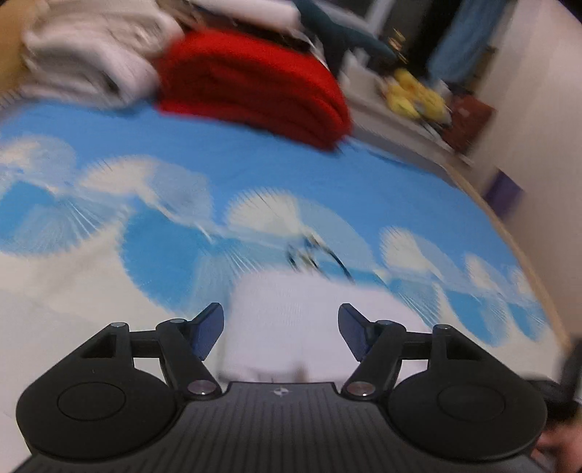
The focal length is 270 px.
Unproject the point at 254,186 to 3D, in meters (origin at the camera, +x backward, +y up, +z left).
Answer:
(-0.516, 0.110, 0.059)

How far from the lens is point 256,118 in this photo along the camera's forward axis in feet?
2.261

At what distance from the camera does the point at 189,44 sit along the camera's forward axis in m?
0.534

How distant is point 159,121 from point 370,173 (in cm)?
62.4

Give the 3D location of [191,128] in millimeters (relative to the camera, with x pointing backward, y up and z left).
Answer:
(-620, 294, 239)

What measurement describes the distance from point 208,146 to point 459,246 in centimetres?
71.6

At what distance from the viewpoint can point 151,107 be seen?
25.89 inches

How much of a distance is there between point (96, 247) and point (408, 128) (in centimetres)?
137.2

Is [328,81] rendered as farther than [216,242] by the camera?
Yes

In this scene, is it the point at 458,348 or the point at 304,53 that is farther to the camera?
the point at 304,53

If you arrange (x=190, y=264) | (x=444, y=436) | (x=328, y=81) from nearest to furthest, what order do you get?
1. (x=444, y=436)
2. (x=190, y=264)
3. (x=328, y=81)

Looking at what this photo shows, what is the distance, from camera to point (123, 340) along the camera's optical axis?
0.252ft

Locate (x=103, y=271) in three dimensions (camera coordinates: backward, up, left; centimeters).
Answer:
(-27.9, -3.4, 22.3)

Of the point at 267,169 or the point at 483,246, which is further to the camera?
the point at 483,246

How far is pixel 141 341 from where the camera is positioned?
81 millimetres

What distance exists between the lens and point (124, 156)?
45.2 centimetres

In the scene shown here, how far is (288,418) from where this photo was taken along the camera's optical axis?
50 mm

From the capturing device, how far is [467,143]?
3.832 ft

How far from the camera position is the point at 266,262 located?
385 mm

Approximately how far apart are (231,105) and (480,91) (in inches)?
61.42

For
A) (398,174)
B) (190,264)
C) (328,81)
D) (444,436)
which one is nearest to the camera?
(444,436)

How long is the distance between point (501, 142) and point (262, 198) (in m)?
1.449

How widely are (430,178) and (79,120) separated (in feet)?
4.150
